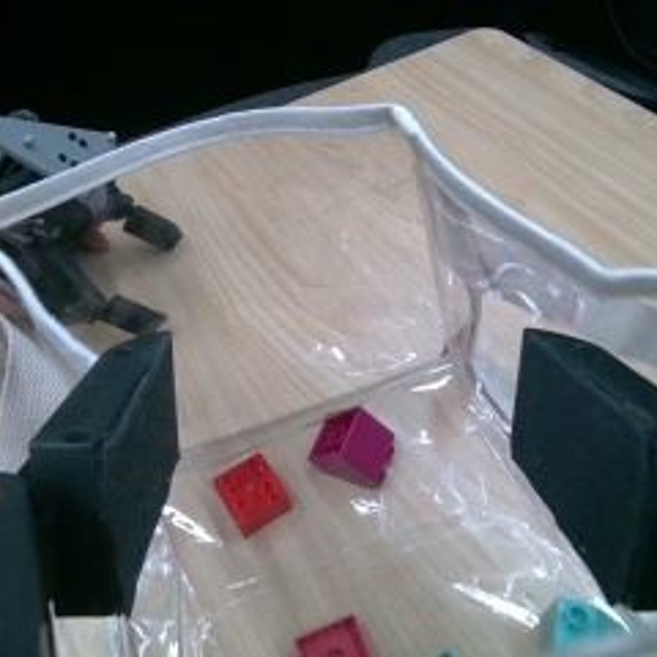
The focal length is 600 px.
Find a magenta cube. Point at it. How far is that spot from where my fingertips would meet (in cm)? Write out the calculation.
Where the fingertips would meet: at (341, 363), depth ≈ 11.2 cm
Magenta cube: at (354, 447), depth ≈ 31.7 cm
Ahead = object depth - fingertip depth = 31.7 - 11.2 = 20.5 cm
Right of the fingertips ≈ 2.3 cm
Down from the fingertips ≈ 5.7 cm
Straight-line distance = √(ahead² + right² + down²) = √(20.5² + 2.3² + 5.7²) = 21.4 cm
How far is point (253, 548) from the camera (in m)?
0.32
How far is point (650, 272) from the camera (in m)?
0.15
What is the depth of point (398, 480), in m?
0.33
